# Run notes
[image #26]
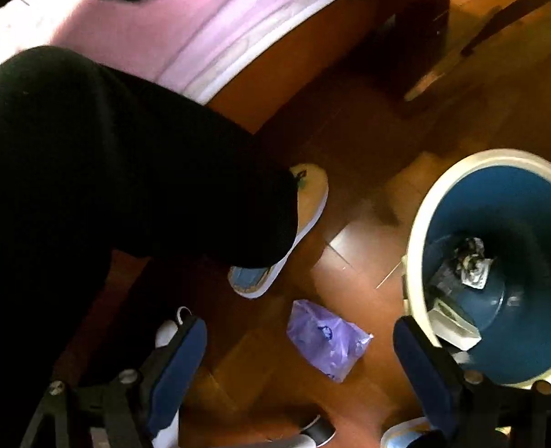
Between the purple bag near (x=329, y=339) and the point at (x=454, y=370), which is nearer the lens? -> The point at (x=454, y=370).
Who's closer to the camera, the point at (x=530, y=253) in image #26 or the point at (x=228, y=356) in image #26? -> The point at (x=530, y=253) in image #26.
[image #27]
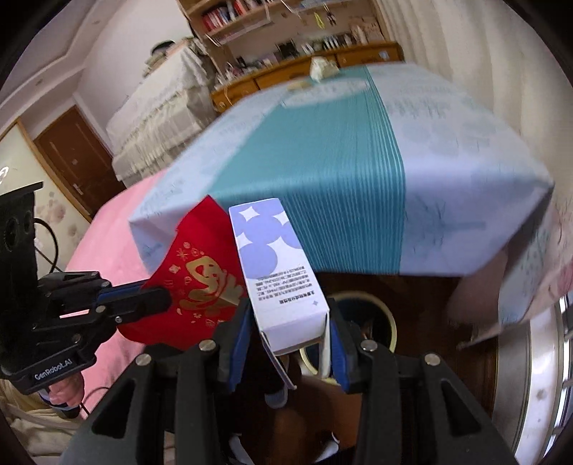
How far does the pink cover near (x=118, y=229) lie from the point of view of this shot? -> 76.6 cm.
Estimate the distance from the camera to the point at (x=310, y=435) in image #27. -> 50.0 cm.
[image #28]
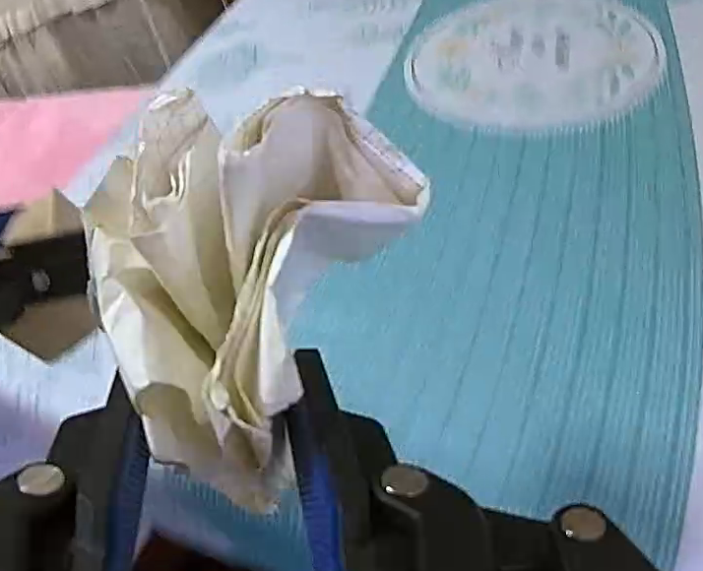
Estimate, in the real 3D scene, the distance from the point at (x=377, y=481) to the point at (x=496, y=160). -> 27.5 cm.
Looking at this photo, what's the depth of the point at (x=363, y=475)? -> 8.9 cm.
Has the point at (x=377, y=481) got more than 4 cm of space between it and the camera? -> Yes.
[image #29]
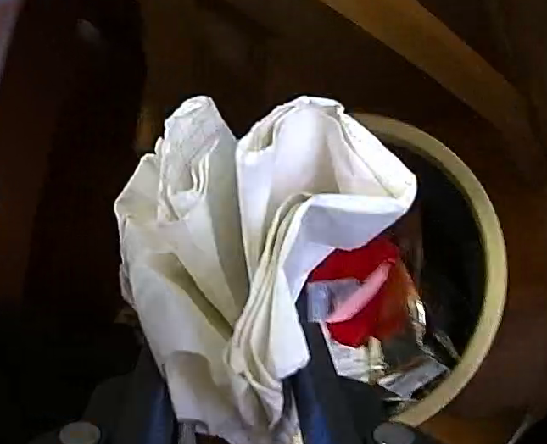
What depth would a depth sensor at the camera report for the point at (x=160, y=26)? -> 37.1 cm.
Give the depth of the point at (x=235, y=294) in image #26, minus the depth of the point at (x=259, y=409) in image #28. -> 41.1 cm.
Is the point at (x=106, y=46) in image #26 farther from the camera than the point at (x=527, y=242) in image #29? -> No.
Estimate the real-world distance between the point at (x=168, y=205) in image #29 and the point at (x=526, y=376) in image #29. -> 48.0 cm.
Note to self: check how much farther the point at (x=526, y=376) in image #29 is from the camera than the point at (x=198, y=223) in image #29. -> 36.4 cm.
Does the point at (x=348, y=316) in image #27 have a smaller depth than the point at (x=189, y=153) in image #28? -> No.
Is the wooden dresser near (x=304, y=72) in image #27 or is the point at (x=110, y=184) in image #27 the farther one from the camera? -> The point at (x=110, y=184) in image #27.
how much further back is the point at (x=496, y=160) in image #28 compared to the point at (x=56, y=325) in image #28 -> 17.7 cm.
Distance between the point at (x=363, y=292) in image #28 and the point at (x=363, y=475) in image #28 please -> 20.8 cm.
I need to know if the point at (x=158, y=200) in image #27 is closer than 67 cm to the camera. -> Yes.
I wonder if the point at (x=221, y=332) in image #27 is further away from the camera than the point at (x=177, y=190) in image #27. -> No.
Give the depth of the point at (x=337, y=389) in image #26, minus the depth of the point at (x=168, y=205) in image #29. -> 29.7 cm.
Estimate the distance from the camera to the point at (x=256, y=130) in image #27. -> 33.4 cm.
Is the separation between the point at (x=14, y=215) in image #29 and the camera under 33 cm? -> No.
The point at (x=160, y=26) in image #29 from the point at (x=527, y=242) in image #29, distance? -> 41.0 cm.
